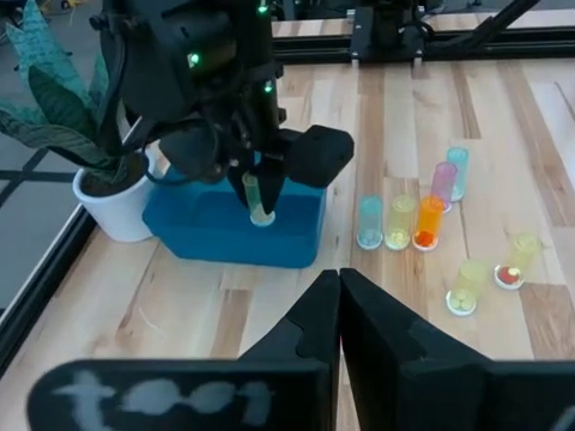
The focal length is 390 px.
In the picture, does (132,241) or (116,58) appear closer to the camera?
(116,58)

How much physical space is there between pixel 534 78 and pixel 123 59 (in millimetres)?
618

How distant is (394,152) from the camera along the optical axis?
1.697 feet

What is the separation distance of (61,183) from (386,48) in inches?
70.67

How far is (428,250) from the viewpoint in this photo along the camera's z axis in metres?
0.406

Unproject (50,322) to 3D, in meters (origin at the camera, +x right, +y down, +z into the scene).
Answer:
(-0.244, 0.111, 0.410)

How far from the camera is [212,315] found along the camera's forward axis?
1.283 feet

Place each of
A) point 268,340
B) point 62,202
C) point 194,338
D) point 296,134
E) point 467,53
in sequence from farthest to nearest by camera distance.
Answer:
point 62,202, point 467,53, point 194,338, point 296,134, point 268,340

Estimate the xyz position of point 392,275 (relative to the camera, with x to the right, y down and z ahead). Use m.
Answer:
(0.108, 0.062, 0.393)

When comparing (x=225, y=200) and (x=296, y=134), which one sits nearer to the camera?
(x=296, y=134)

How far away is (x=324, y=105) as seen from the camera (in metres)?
0.612

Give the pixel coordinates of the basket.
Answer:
[235,228]

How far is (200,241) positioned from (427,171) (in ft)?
0.955

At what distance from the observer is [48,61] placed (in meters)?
0.370

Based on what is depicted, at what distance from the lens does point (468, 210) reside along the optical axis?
17.16 inches

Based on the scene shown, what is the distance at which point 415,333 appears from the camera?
0.066 metres

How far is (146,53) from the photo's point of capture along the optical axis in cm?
23.0

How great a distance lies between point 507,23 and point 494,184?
0.335 metres
